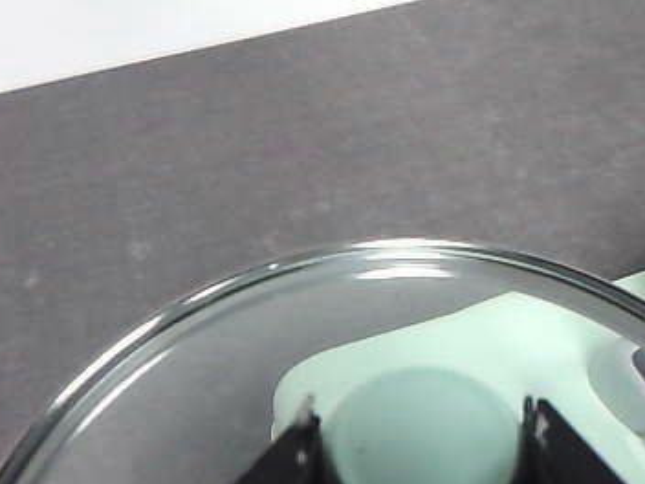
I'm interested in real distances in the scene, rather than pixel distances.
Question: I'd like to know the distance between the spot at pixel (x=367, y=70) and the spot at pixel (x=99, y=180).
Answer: 21.9 cm

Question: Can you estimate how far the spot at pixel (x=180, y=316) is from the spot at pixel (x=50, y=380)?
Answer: 33.0 cm

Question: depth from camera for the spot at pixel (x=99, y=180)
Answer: 59.1 cm

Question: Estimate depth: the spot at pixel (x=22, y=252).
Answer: 55.1 cm

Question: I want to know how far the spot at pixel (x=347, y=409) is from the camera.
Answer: 11.5 cm

